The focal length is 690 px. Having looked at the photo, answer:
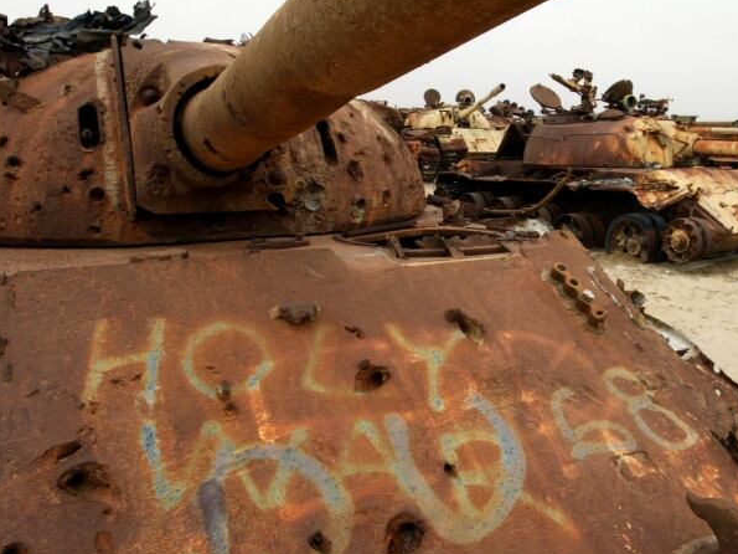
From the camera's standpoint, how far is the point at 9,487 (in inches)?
76.9

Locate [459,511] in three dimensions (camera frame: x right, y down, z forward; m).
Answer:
(0.29, 0.75, 2.20)

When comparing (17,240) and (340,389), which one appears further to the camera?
(17,240)

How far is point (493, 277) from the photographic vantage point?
2996mm

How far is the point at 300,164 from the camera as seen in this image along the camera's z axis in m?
3.25

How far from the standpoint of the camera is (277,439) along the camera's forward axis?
2.23 meters

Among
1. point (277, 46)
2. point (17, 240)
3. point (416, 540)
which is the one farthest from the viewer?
point (17, 240)

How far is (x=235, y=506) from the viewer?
6.79ft

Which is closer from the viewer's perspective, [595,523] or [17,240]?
[595,523]

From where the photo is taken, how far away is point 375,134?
3.84m

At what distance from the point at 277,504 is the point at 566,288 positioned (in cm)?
163

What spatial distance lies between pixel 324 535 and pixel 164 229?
5.19ft

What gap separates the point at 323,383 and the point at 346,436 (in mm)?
217

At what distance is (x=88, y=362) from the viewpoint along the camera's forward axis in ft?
7.47

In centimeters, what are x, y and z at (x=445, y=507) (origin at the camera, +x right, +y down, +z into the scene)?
(25, 74, 220)

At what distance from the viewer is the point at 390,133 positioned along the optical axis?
411cm

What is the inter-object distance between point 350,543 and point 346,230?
176 centimetres

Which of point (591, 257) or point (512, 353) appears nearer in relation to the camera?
point (512, 353)

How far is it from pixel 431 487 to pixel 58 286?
147 centimetres

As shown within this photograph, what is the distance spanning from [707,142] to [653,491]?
39.7ft

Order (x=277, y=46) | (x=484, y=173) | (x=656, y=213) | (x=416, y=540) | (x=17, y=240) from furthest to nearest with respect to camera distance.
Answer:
1. (x=484, y=173)
2. (x=656, y=213)
3. (x=17, y=240)
4. (x=416, y=540)
5. (x=277, y=46)

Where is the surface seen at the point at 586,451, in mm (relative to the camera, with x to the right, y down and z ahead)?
(780, 626, 2446)

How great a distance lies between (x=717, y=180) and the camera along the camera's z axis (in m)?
11.7
